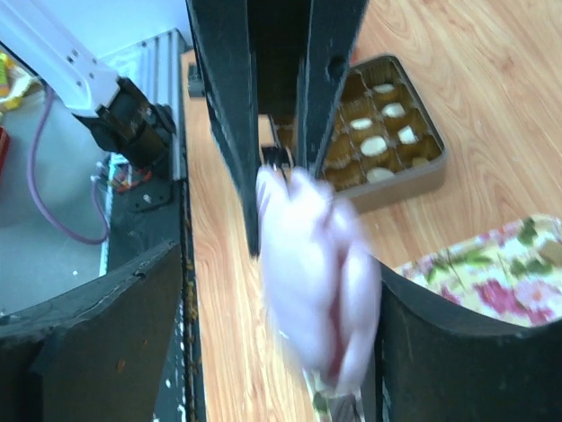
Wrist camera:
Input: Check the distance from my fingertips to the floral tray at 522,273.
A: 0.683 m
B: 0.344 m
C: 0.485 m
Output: B
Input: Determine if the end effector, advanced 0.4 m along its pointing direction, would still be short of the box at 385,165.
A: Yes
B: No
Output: B
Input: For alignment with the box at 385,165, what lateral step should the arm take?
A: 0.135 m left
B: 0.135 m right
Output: B
